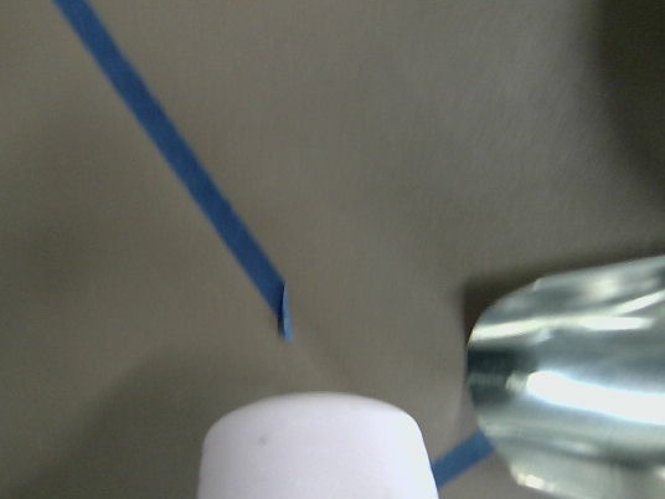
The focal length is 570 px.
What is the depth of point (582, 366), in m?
0.195
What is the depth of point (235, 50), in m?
0.193
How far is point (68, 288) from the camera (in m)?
0.206
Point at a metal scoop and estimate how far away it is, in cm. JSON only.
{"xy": [573, 386], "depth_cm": 19.6}
